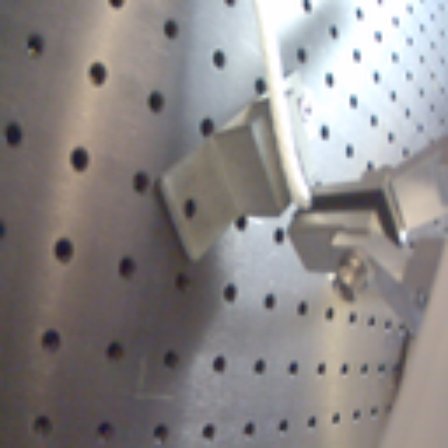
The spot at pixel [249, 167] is 0.02 meters above the tabletop.
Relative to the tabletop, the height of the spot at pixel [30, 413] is 0.00 meters.
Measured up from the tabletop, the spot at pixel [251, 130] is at 0.03 meters.
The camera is 0.13 meters above the tabletop.
